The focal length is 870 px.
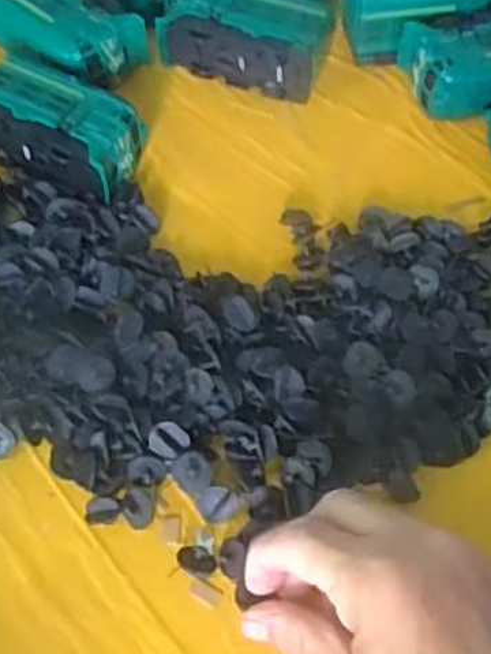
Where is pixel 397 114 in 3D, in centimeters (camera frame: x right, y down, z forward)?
(9.2, -12.8, 52.8)

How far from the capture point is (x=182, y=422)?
39.9 centimetres

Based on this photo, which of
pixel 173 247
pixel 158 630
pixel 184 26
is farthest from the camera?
pixel 184 26

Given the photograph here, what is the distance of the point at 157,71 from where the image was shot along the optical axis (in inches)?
21.41

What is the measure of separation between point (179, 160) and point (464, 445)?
0.757ft

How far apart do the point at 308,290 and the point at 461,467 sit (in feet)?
0.386

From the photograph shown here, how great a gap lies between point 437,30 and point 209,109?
14.0 cm

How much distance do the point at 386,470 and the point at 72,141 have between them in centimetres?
23.4

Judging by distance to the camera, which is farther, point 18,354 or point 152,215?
point 152,215

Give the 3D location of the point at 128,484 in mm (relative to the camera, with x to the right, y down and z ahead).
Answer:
(-53, 71, 394)

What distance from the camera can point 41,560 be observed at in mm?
384

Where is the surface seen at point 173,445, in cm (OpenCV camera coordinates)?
(-3.2, 5.3, 39.2)

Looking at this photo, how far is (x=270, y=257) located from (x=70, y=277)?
0.347 feet

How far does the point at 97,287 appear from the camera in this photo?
445 millimetres

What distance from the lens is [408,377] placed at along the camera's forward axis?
408 mm

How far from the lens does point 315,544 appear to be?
0.320 metres

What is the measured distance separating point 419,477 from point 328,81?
266mm

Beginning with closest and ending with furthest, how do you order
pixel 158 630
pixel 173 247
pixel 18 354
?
pixel 158 630 → pixel 18 354 → pixel 173 247

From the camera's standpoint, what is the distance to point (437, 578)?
30.1 cm

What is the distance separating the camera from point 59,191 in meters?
0.480

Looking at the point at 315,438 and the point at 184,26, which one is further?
the point at 184,26

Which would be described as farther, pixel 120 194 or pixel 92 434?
pixel 120 194

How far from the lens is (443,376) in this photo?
412mm
